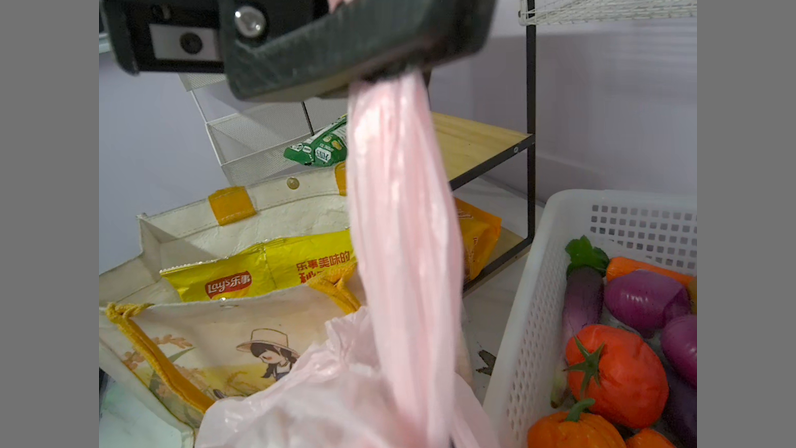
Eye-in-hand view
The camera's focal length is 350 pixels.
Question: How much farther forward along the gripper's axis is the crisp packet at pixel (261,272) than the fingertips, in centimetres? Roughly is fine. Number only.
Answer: 20

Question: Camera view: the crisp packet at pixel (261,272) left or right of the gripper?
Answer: left

